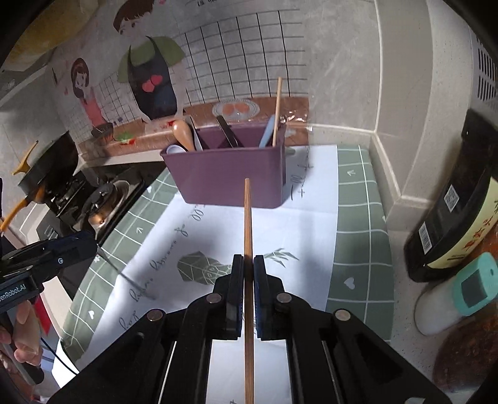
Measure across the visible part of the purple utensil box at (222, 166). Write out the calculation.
Actual size ~ 12.4 cm
Edge pixels: (222, 205), (223, 132)
Size in pixels = sqrt((223 - 222)**2 + (205 - 132)**2) = 73 px
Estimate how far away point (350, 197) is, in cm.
26.9
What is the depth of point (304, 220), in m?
0.271
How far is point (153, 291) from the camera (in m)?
0.231
